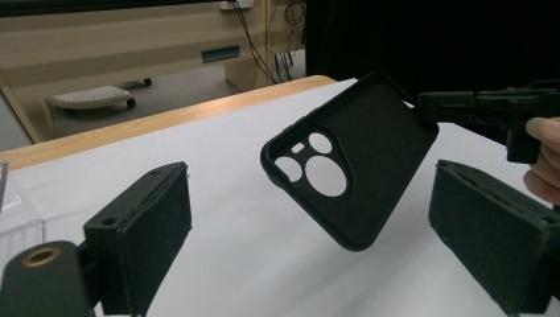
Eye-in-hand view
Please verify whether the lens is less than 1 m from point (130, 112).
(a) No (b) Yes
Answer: (a)
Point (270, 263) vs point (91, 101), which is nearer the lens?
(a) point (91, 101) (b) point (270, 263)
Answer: (b)
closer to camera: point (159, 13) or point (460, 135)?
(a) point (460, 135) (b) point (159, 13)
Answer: (a)
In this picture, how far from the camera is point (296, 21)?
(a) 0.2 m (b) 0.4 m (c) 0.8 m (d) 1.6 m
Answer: (d)
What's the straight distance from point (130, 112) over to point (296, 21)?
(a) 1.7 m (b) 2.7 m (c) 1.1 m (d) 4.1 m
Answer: (c)
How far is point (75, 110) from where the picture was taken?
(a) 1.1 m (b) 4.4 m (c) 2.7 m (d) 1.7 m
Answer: (d)
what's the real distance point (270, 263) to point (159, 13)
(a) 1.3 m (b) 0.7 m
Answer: (a)
